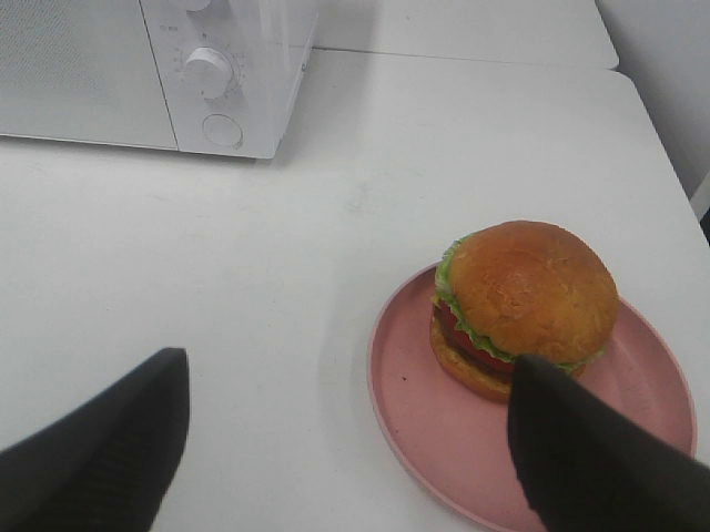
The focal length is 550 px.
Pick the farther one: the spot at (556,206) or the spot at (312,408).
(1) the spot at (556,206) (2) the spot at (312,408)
1
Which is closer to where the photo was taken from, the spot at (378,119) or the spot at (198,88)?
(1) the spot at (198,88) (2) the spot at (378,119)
1
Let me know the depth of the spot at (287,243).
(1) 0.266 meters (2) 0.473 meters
2
